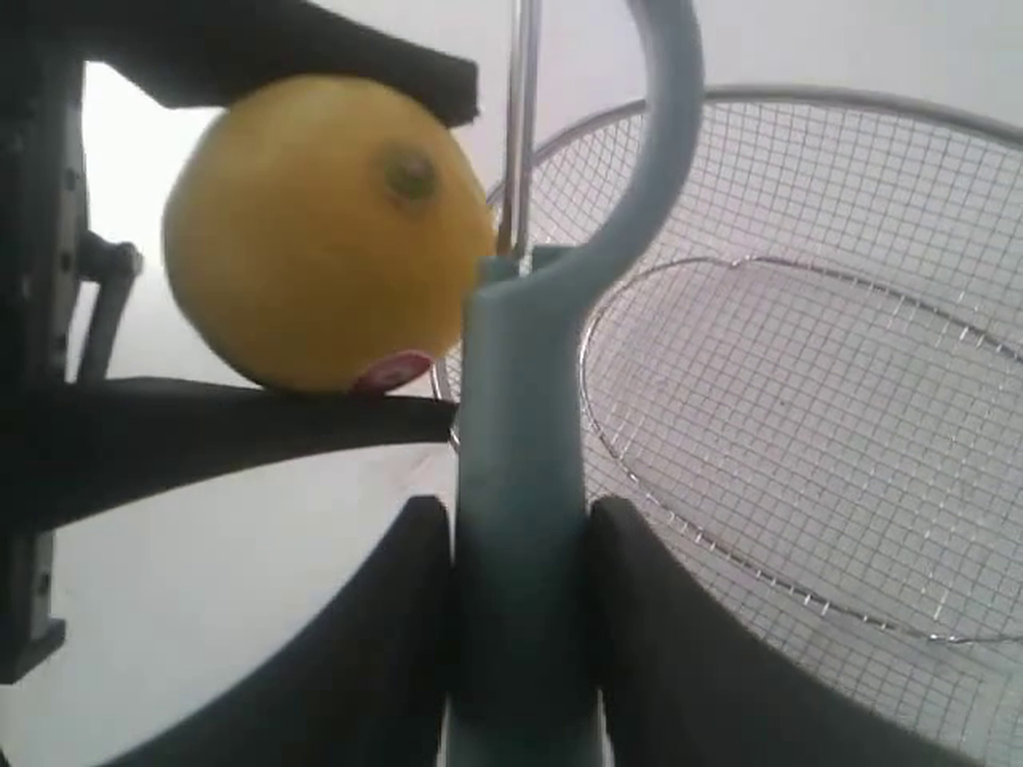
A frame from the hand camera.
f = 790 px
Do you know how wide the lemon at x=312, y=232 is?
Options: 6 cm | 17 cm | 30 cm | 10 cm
6 cm
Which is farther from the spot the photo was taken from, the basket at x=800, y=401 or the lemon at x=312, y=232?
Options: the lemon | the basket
the basket
